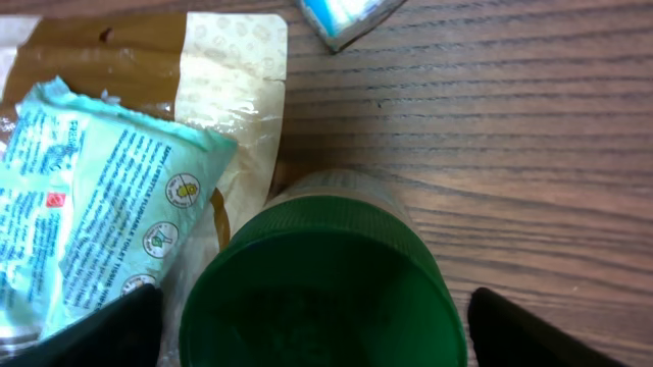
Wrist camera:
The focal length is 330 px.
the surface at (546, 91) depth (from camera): 14 centimeters
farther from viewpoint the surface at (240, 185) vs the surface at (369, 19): the surface at (240, 185)
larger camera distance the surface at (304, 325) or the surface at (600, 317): the surface at (600, 317)
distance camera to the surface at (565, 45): 13 centimeters
